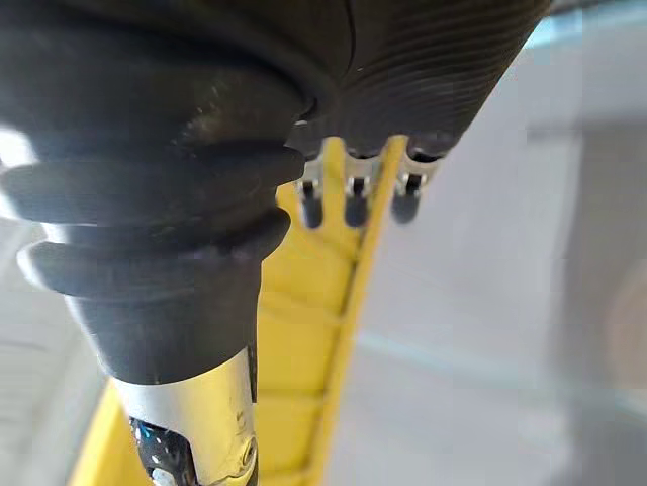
true distance point (479,72) to point (108,20) - 7.2 cm
point (430,104) vs point (150,45) nearer - point (150,45)
point (289,165) / point (273,141) distance - 0.8 cm
d(point (282,124), point (150,45)) - 2.9 cm
less depth (point (479,72) vs point (108,20)) - point (108,20)
point (282,124) distance from lens - 6.6 cm
point (273,141) depth (from camera) - 6.7 cm
